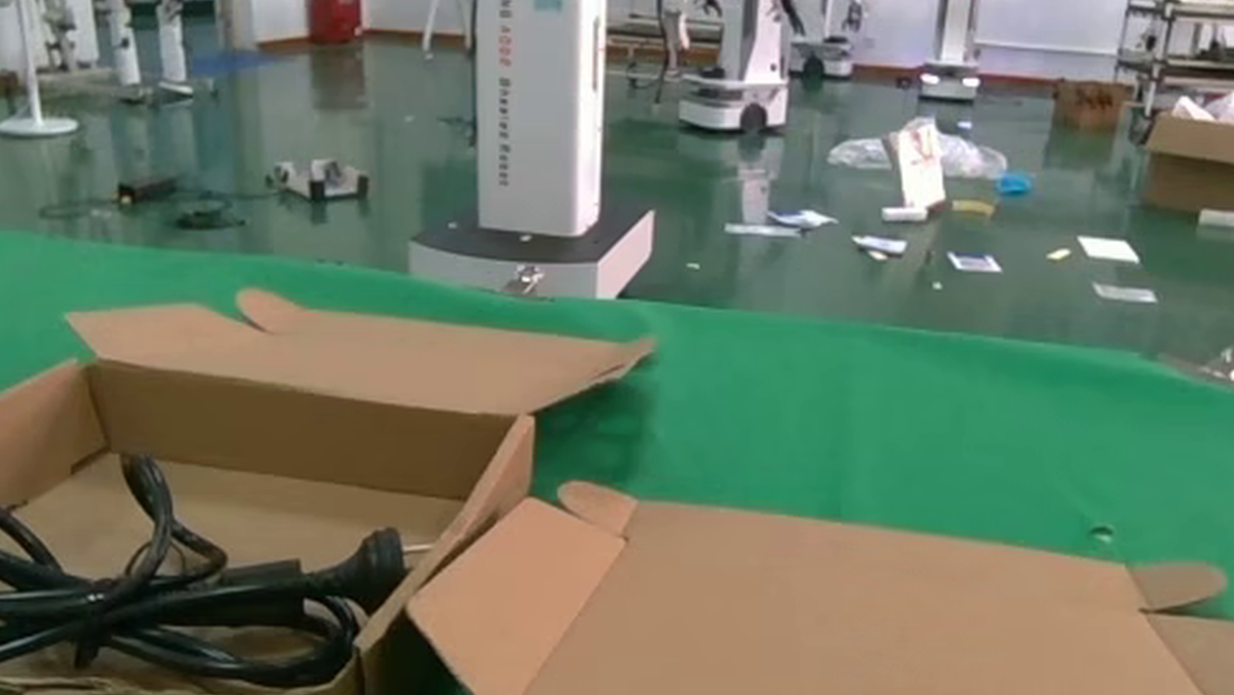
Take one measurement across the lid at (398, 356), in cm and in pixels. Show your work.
True size ≈ 31.0 cm
Opposite edges: (69, 315), (605, 382)
Apparent size = √((605 − 69)² + (382 − 315)²) = 540 px
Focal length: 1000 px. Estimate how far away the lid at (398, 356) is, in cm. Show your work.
Depth = focal length × true size / apparent size = 1000 × 31.0 / 540 = 57.4 cm
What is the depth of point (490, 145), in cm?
260.2
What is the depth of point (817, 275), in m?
3.424
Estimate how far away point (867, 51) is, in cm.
685.3
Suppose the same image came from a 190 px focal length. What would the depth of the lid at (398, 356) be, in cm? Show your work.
Depth = focal length × true size / apparent size = 190 × 31.0 / 540 = 10.9 cm
